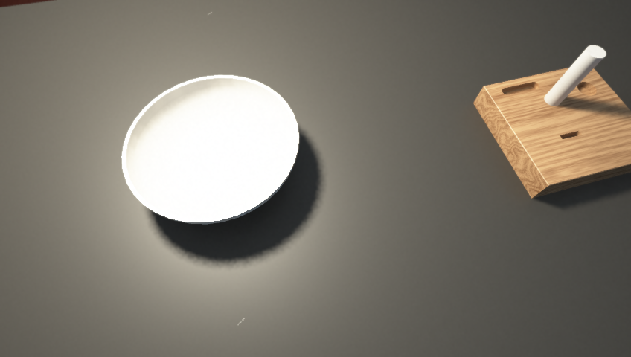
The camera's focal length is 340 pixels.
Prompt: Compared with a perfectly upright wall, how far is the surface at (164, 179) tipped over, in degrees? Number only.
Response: 52

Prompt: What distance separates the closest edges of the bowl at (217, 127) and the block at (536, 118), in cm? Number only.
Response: 17.8

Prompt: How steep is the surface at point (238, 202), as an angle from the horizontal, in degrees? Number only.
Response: 33

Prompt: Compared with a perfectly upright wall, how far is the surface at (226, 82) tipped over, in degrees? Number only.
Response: 13

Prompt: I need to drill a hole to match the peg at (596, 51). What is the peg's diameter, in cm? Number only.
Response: 1.4

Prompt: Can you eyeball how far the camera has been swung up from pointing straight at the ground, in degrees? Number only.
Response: 28

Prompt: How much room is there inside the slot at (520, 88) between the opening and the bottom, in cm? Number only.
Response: 0.6

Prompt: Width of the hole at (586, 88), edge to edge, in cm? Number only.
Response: 1.7

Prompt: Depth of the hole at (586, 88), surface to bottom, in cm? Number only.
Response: 0.6

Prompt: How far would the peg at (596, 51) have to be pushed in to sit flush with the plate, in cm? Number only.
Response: 5.5

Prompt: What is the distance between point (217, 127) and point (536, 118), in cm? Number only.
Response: 28.3

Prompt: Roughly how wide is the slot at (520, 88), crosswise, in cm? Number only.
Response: 0.8

